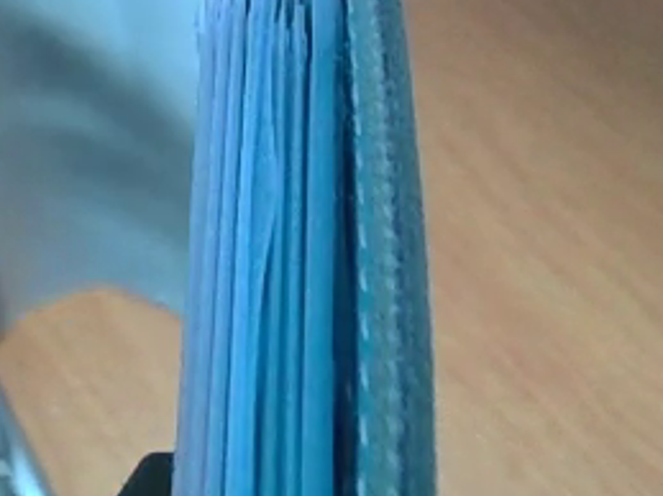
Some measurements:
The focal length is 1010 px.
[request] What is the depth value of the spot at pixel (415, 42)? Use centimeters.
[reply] 40.5 cm
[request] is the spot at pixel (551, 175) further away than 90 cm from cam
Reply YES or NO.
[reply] NO
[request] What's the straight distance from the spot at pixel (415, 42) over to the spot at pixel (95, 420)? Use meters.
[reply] 0.202 m
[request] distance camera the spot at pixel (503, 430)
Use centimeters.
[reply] 35.7 cm
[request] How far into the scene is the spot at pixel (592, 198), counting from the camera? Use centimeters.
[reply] 36.5 cm
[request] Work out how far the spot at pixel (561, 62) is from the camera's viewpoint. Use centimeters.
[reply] 38.1 cm
